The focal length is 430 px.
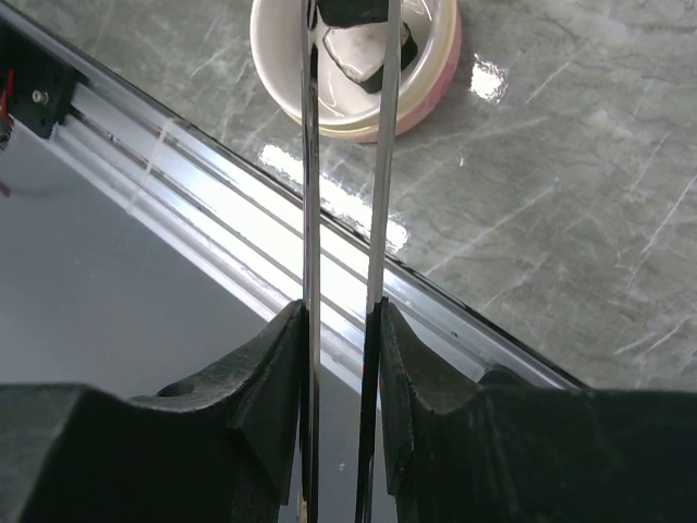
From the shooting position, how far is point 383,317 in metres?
0.124

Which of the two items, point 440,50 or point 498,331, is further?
point 498,331

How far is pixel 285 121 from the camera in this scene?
304 mm

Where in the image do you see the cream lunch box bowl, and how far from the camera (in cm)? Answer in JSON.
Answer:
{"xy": [267, 55], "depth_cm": 24.5}

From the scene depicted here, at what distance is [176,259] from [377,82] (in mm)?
215

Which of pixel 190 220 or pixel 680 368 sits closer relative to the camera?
pixel 680 368

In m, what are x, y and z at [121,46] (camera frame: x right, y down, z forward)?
(-0.194, -0.175, 0.350)

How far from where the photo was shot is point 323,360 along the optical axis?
31.1 centimetres

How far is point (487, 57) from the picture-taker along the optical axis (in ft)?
0.827

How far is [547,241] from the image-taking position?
0.826 ft

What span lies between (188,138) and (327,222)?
13.5cm

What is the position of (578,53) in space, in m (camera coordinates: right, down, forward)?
(0.123, -0.114, 0.235)

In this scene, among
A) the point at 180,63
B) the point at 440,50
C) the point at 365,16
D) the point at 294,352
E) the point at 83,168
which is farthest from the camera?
the point at 83,168

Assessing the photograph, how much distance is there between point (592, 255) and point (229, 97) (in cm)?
27.0

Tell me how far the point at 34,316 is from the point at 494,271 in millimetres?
435

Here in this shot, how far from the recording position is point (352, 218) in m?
0.294

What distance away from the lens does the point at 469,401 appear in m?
0.036

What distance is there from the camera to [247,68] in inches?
12.21

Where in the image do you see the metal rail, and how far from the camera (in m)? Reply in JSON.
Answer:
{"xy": [218, 185], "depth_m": 0.330}
